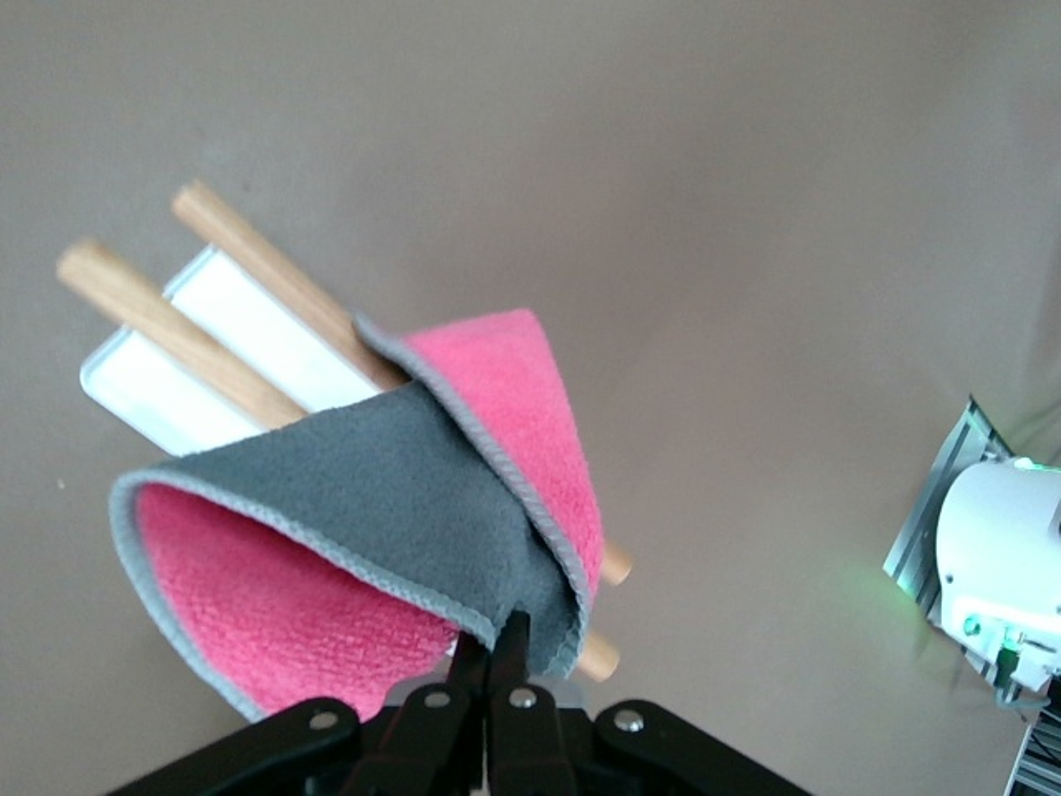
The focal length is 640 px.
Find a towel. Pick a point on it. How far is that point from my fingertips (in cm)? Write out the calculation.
Where the fingertips would meet: at (495, 648), depth ≈ 16.4 cm
Towel: at (436, 493), depth ≈ 16.7 cm
Ahead = object depth - fingertip depth = 16.7 - 16.4 = 0.3 cm
Right of the fingertips ≈ -1.5 cm
Down from the fingertips ≈ -3.9 cm
Total distance = √(ahead² + right² + down²) = √(0.3² + (-1.5)² + (-3.9)²) = 4.2 cm
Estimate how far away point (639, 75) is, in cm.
44.0
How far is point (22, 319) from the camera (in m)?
0.28
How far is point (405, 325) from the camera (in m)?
0.36
